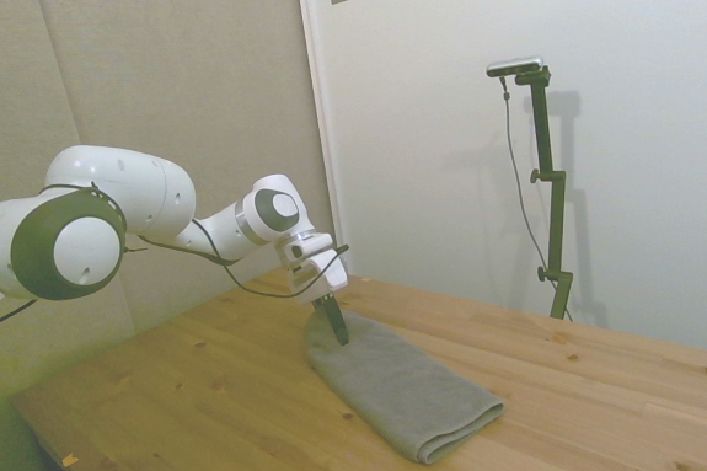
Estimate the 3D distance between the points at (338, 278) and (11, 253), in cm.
50.0
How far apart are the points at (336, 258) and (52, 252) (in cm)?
48.2
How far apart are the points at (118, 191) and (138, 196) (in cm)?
2.6
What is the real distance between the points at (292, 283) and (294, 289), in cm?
1.4
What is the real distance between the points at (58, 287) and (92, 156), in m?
0.17
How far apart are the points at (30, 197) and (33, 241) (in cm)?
8.2
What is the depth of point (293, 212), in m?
0.87
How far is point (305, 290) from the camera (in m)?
0.95
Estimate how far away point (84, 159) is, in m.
0.56
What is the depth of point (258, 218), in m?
0.82
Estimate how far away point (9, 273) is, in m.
0.46
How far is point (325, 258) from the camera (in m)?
0.86
